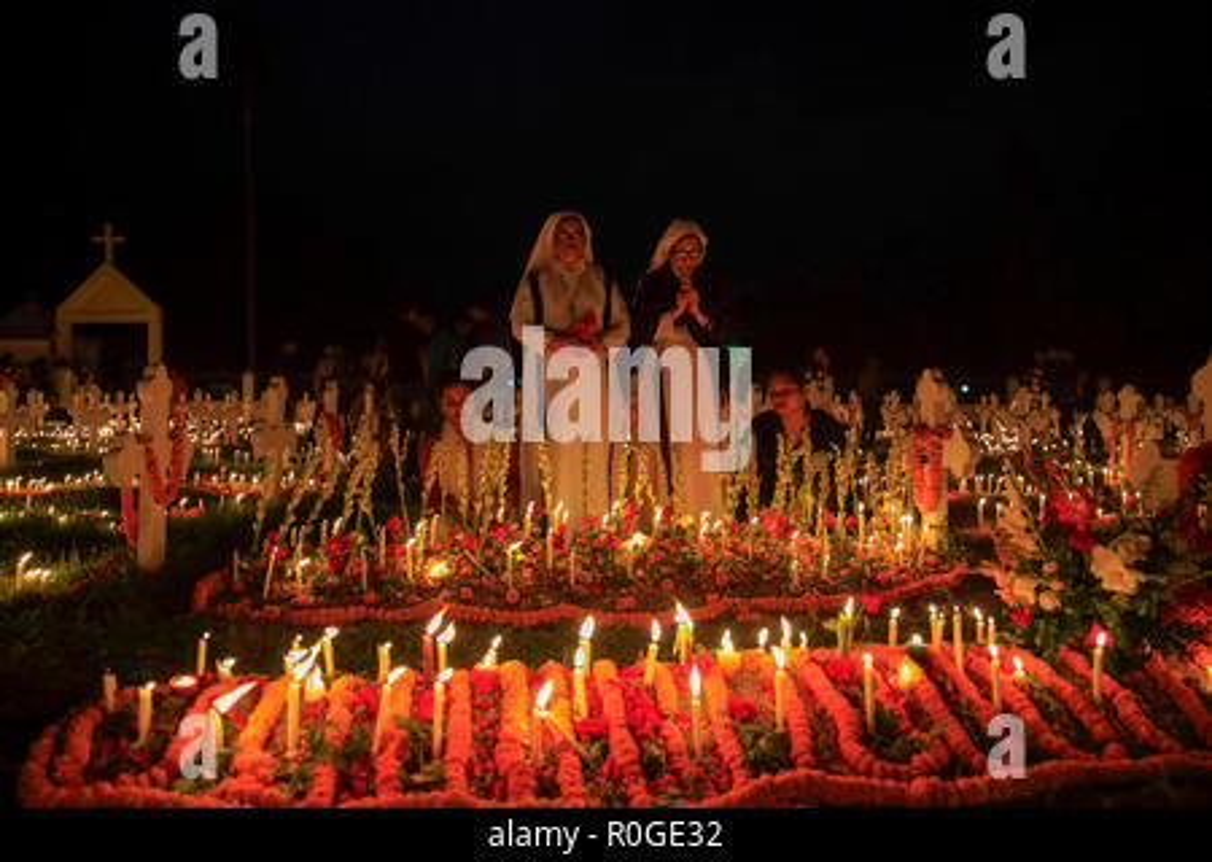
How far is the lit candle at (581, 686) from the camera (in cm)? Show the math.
Opposite edges: (582, 645), (579, 719)
True span ≈ 33.2 cm
Apparent span = √((582 − 579)² + (719 − 645)²) = 74 px
Focal length ≈ 1020 px
Depth = focal length × true span ÷ apparent span = 1020 × 33.2 ÷ 74 = 457.6 cm
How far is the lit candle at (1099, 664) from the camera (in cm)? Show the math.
Opposite edges: (1103, 629), (1093, 697)
True span ≈ 32.3 cm
Apparent span = √((1103 − 1093)² + (697 − 629)²) = 69 px
Depth = focal length × true span ÷ apparent span = 1020 × 32.3 ÷ 69 = 477.5 cm
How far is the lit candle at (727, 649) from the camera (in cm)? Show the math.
Opposite edges: (722, 630), (735, 668)
True span ≈ 20.1 cm
Apparent span = √((735 − 722)² + (668 − 630)²) = 40 px
Depth = focal length × true span ÷ apparent span = 1020 × 20.1 ÷ 40 = 512.5 cm
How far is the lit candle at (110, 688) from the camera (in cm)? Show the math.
Opposite edges: (109, 671), (109, 710)
True span ≈ 17.7 cm
Apparent span = 710 − 671 = 39 px
Depth = focal length × true span ÷ apparent span = 1020 × 17.7 ÷ 39 = 462.9 cm
